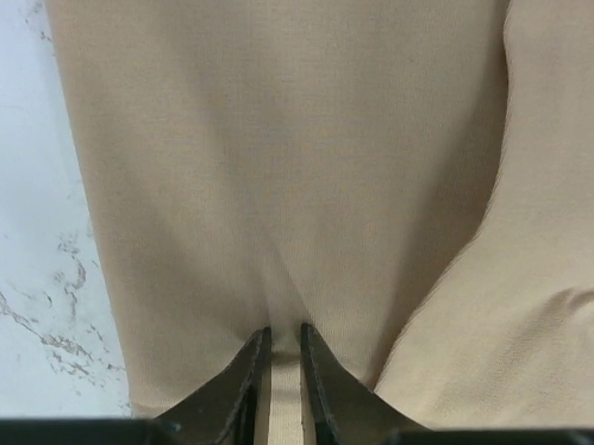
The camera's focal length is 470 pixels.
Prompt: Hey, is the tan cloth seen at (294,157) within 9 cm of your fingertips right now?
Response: yes

